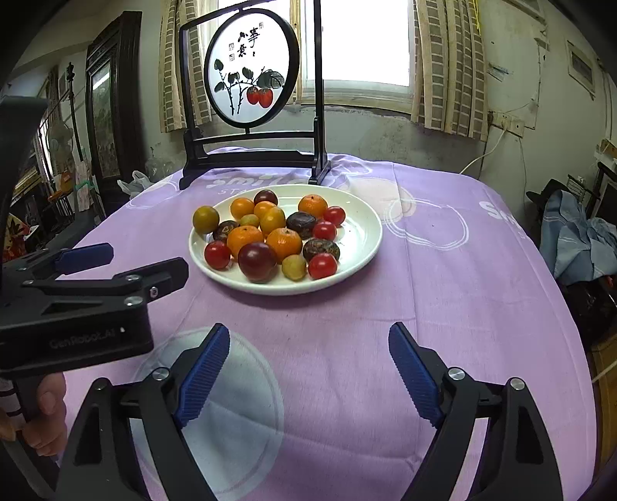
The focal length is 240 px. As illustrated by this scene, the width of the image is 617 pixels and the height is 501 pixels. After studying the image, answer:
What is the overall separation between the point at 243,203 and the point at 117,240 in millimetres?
273

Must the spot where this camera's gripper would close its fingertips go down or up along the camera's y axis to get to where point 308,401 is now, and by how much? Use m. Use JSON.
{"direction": "down", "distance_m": 0.074}

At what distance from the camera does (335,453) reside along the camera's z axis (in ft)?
0.432

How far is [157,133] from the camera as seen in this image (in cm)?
117.2

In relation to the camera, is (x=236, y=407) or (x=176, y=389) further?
(x=236, y=407)

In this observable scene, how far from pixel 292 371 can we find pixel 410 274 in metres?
0.177

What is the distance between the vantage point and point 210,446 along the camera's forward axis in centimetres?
13.2

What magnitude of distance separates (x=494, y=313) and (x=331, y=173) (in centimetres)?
44.0

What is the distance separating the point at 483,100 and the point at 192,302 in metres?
1.100

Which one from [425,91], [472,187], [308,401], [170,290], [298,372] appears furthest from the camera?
[425,91]

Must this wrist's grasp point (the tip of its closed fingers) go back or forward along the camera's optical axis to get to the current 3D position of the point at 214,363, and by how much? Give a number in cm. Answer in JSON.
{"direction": "back", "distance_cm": 3.6}

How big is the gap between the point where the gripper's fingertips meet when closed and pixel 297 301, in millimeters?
121

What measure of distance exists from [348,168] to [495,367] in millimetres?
507

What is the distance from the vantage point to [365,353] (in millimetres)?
200

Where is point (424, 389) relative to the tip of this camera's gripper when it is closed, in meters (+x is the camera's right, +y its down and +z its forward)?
(0.042, 0.011, -0.057)

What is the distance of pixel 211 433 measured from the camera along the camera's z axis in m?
0.140

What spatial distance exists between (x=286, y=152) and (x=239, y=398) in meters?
0.488

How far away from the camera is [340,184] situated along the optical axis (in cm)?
46.9

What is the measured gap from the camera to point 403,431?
139 millimetres

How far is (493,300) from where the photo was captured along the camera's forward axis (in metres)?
0.224

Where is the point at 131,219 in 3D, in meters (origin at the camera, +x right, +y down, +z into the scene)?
(-0.385, -0.094, 0.402)

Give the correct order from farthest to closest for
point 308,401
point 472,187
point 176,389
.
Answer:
point 472,187 > point 308,401 > point 176,389

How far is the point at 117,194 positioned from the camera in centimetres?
124.6

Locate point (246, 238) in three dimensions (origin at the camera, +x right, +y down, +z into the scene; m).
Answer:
(-0.074, -0.028, 0.269)

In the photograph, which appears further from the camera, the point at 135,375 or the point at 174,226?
the point at 174,226

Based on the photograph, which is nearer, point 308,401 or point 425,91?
point 308,401

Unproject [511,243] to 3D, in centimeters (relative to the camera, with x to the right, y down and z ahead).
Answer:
(35.1, -3.3, 30.1)
